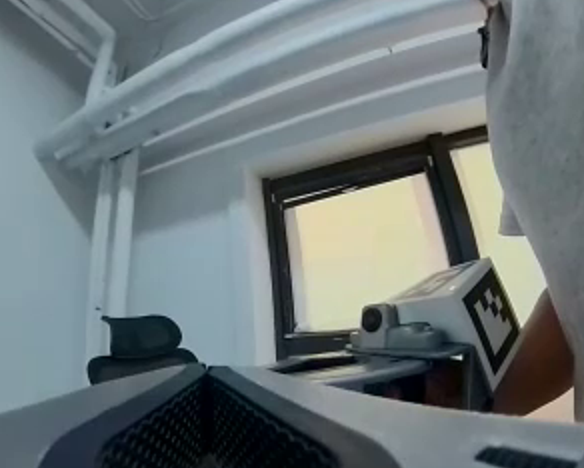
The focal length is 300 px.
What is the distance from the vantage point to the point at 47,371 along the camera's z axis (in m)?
1.147

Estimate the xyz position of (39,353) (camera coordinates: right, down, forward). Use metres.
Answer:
(-1.222, 0.633, 1.127)

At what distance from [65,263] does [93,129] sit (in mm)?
777

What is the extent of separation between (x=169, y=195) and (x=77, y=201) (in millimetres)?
620

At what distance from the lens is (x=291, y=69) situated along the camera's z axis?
44.51 inches

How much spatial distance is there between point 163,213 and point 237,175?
0.466m

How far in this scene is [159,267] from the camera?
1436mm

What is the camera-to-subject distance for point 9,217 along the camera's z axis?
107.8cm

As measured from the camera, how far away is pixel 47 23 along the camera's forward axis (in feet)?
3.625

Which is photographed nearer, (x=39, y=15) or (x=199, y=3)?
(x=39, y=15)

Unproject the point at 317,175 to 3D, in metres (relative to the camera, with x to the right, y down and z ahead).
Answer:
(0.134, -0.303, 1.591)

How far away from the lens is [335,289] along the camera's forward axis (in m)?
1.500

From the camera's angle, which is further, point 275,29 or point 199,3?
point 199,3

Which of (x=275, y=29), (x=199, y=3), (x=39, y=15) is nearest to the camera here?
(x=275, y=29)

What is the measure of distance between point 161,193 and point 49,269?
756 millimetres

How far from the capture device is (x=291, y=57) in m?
1.091

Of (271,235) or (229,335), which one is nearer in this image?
(229,335)

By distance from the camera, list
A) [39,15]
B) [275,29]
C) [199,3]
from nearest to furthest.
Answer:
[275,29]
[39,15]
[199,3]

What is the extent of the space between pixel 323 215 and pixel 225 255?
0.559 metres

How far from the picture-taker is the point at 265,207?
1.592 meters

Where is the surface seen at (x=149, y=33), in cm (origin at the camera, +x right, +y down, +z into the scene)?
(-94.2, -145.6, 174.7)

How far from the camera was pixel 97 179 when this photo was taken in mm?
1697

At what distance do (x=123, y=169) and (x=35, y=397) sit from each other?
4.223ft
